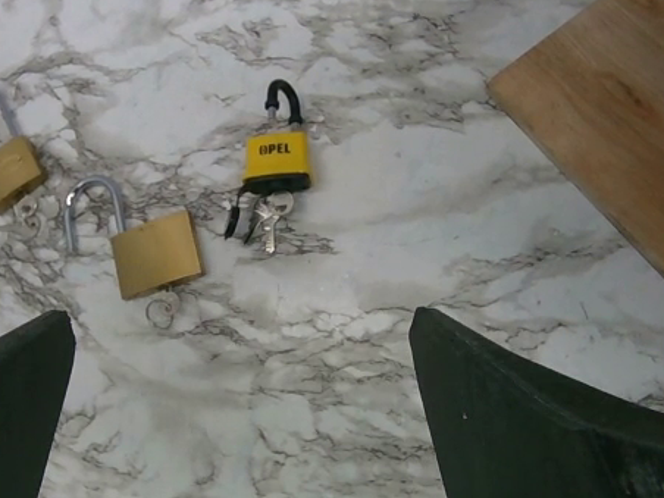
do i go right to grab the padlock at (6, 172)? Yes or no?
no

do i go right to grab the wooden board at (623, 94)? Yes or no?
yes

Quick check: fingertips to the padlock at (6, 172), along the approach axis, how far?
About 11.0 in.

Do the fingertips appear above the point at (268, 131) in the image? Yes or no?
No.

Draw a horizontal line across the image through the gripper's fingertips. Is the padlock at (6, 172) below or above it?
In the image, the padlock at (6, 172) is above the gripper's fingertips.

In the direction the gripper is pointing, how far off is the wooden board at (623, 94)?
Close to 8.8 in.

